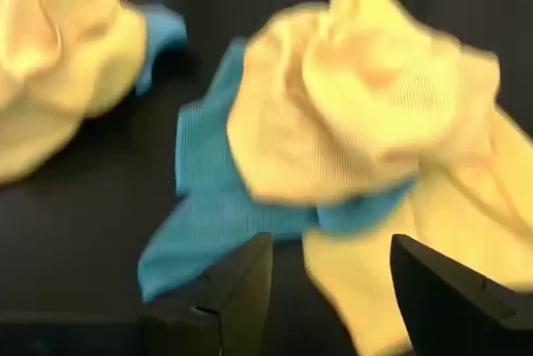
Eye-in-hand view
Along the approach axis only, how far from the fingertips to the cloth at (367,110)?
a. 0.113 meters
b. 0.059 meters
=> a. 0.113 meters
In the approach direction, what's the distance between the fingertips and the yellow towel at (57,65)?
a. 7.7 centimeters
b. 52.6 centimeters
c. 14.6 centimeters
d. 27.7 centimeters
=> c. 14.6 centimeters
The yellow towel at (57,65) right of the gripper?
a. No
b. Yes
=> a. No
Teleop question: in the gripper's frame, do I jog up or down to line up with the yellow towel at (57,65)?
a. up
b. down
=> a. up
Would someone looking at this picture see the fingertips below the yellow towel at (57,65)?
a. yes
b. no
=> a. yes
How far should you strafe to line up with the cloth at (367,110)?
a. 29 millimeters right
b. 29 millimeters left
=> a. 29 millimeters right
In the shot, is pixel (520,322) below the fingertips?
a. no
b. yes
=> b. yes
